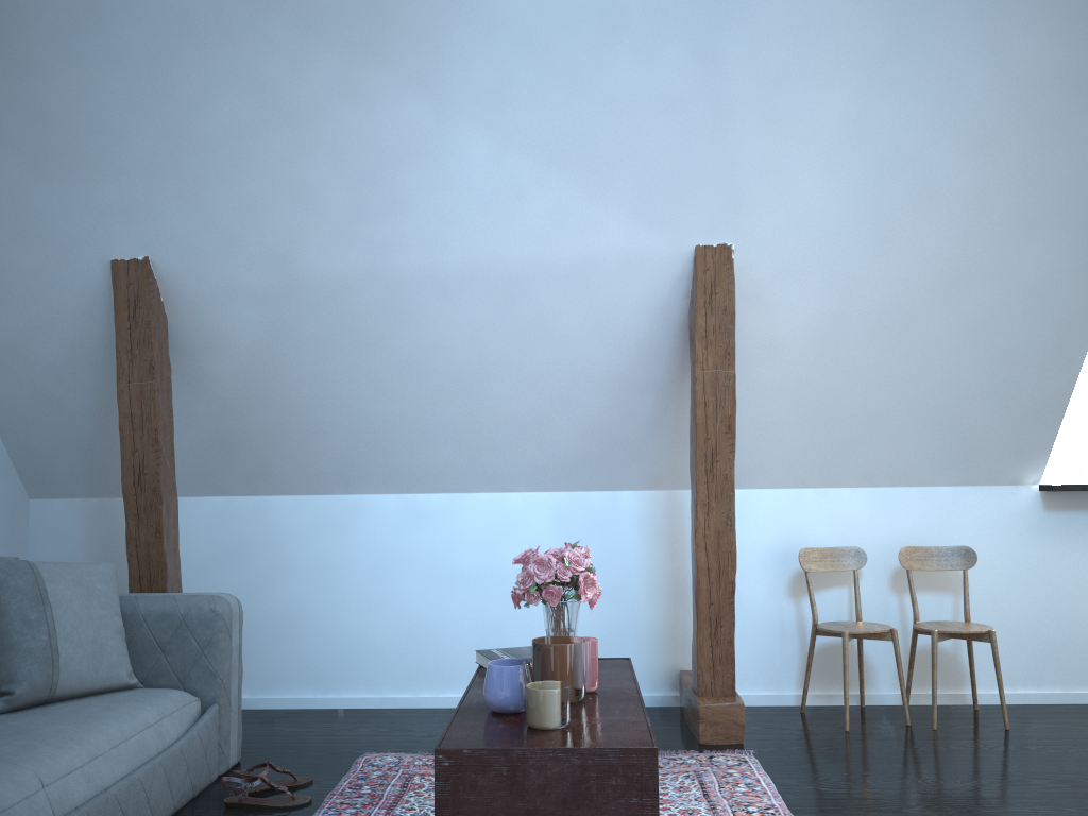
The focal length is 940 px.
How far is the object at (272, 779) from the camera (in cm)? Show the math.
Opposite edges: (238, 782), (312, 778)
Physical size ≈ 24.3 cm
Apparent size = √((312 − 238)² + (782 − 778)²) = 74 px
Depth = focal length × physical size / apparent size = 940 × 24.3 / 74 = 308.7 cm
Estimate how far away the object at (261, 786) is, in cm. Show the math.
Opposite edges: (226, 798), (311, 803)
Physical size ≈ 26.4 cm
Apparent size = √((311 − 226)² + (803 − 798)²) = 85 px
Depth = focal length × physical size / apparent size = 940 × 26.4 / 85 = 292.0 cm
